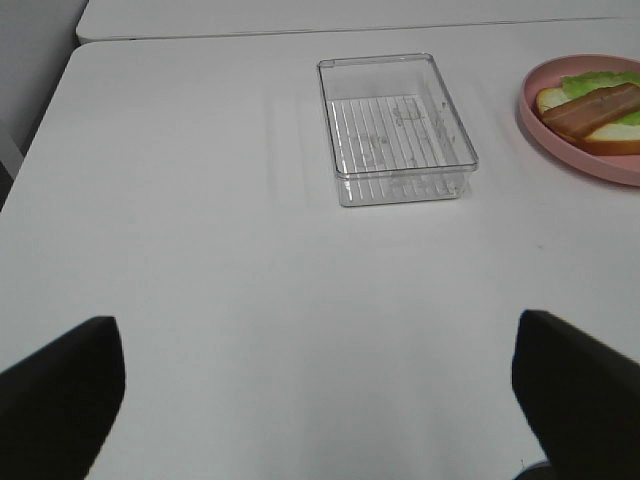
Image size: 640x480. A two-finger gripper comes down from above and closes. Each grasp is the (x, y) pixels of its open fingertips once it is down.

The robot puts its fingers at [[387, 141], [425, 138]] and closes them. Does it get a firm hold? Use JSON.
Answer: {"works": false, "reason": "misses"}

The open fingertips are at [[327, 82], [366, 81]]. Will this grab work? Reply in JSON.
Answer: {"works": false, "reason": "too_narrow"}

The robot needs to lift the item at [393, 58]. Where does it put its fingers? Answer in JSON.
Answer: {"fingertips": [[311, 146], [346, 134]]}

